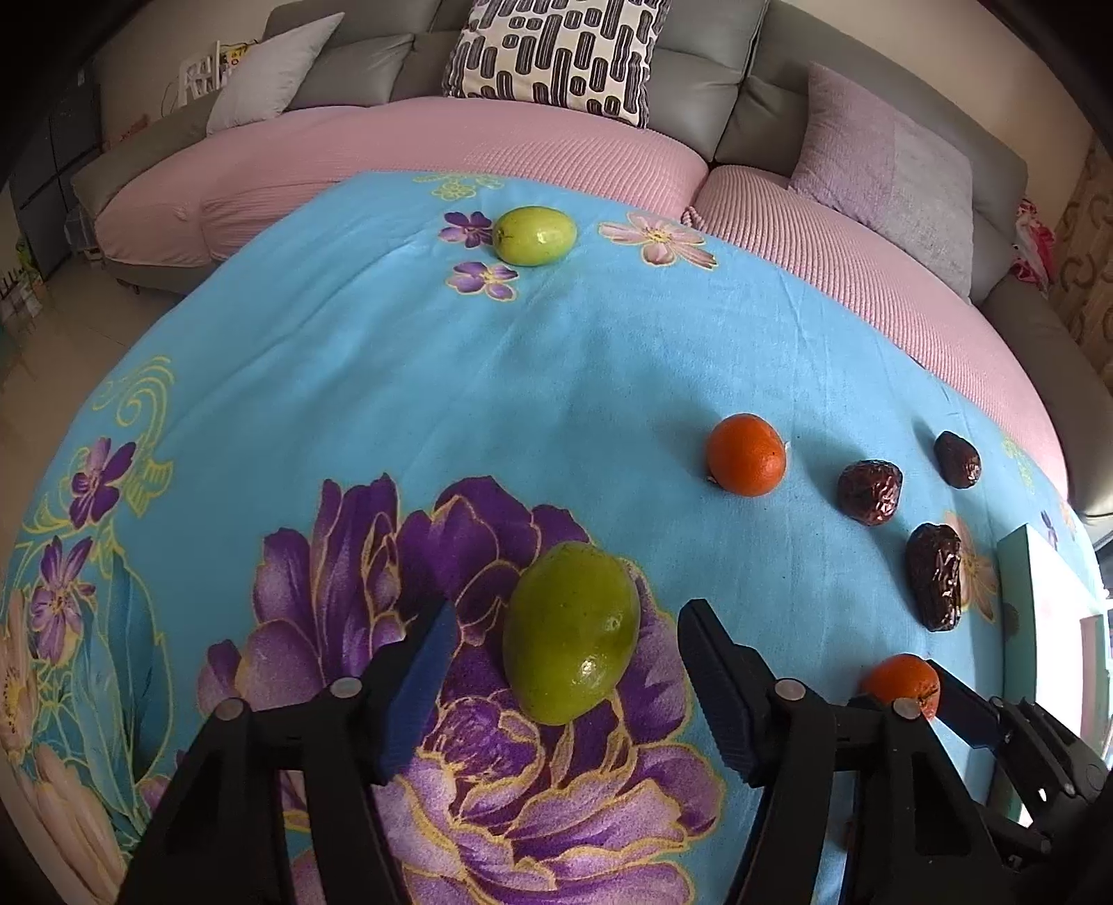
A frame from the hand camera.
**Would turning the camera right reduce the error in centring the flowered blue cloth located at (376, 416)?**
no

**Sweeping your eyes across from the left edge, would the flowered blue cloth located at (376, 416) be seen before or after the midpoint?**
before

